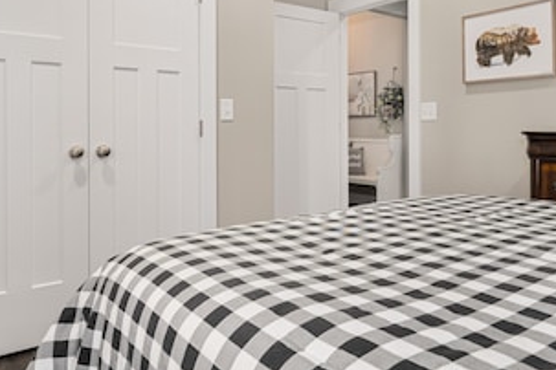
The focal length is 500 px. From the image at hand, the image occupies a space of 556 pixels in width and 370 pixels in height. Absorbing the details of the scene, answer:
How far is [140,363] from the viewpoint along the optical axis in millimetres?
960

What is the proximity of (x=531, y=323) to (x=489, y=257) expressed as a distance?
1.23 ft

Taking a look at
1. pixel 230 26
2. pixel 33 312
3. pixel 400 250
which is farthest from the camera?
pixel 230 26

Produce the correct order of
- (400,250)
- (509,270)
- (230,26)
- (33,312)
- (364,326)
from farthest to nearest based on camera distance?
1. (230,26)
2. (33,312)
3. (400,250)
4. (509,270)
5. (364,326)

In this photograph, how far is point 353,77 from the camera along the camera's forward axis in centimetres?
551

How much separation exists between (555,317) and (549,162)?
189 cm

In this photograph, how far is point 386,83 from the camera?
16.9 ft

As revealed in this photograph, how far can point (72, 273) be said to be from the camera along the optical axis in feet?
8.10

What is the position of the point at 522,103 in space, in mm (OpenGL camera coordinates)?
(1404, 474, -2735)

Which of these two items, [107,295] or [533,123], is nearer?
[107,295]

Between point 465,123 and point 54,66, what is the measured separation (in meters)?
2.32

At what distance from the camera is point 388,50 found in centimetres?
511

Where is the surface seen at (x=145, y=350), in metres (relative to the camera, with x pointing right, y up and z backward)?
(-0.23, -0.29, -0.95)

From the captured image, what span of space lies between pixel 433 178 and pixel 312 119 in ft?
3.49

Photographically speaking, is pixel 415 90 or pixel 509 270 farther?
pixel 415 90

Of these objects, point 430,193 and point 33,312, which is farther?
point 430,193

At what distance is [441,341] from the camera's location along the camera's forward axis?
0.68 metres

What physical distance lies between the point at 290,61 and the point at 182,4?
119 centimetres

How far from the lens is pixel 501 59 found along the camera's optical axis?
2.78 metres

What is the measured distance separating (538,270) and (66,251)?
6.86ft

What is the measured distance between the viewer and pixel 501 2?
2768 millimetres

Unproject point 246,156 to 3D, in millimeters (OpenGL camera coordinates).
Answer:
(-174, 183, -2990)

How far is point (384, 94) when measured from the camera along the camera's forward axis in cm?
508
